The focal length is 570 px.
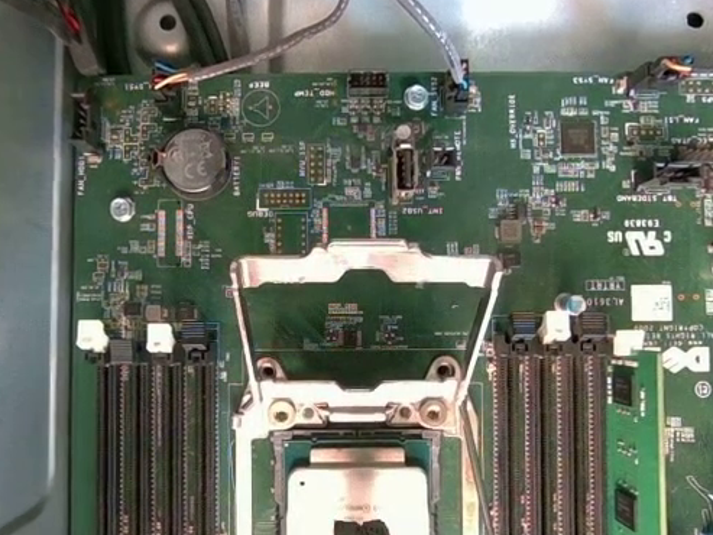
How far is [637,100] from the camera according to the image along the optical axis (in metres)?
0.192

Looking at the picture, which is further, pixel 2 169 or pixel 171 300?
pixel 171 300

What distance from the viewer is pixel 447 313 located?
0.182m

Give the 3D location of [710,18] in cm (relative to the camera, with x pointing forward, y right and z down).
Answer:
(21.1, 12.4, -8.7)

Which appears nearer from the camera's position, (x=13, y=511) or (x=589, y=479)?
(x=13, y=511)

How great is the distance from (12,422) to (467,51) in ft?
0.613

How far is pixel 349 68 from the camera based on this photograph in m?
0.204

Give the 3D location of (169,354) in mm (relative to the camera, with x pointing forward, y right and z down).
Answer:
(168, -56, 26)

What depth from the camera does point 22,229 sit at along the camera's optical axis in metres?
0.156

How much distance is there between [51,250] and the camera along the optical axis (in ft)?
0.564

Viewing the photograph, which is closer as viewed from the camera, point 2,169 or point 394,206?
point 2,169

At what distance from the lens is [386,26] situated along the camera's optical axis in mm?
207

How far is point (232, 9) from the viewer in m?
0.206

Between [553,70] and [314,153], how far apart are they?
3.60 inches

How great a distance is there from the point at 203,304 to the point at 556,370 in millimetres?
112

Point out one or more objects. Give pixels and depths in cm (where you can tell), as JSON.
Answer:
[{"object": "cpu cover", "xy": [365, 258]}, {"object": "green stick", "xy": [625, 506], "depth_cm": 16.1}]

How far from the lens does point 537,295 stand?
0.604ft

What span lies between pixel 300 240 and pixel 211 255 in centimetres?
2.9
